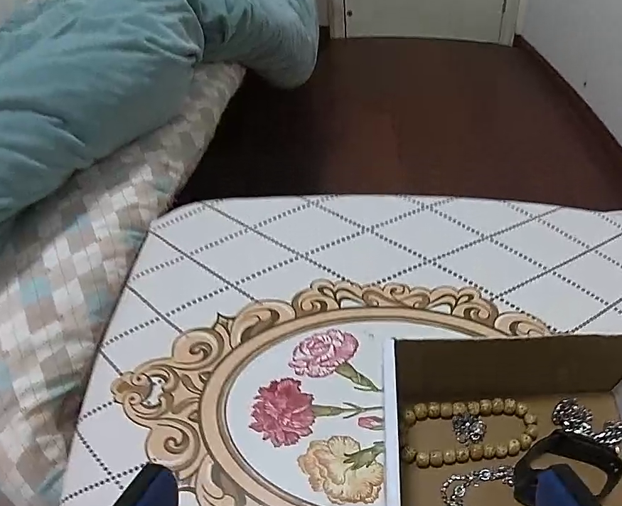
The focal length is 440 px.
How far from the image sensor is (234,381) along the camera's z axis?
0.294 metres

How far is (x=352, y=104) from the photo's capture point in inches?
58.46

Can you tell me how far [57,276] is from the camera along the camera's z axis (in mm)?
359

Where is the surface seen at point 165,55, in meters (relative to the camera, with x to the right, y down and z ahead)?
(-0.177, -0.244, 0.472)

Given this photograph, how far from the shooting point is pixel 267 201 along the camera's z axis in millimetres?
428

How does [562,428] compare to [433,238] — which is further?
[433,238]

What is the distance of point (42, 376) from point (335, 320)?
251mm

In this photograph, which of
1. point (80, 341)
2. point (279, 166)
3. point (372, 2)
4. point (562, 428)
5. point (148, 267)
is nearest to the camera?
point (562, 428)

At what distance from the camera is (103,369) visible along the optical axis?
0.312 meters

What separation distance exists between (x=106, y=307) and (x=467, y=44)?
2128mm

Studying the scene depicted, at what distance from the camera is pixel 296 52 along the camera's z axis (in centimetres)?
92.7

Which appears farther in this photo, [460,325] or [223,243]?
[223,243]

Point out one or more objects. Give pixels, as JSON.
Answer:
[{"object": "wooden bead bracelet", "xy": [468, 408]}, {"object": "silver chain", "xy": [586, 418]}]

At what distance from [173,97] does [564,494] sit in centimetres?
57.9

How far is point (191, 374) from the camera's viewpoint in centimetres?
30.2

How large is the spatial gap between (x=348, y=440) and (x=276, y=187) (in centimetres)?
98.3

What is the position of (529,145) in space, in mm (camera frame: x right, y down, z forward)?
(685, -375, 1258)

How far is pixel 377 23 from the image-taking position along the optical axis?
1979mm
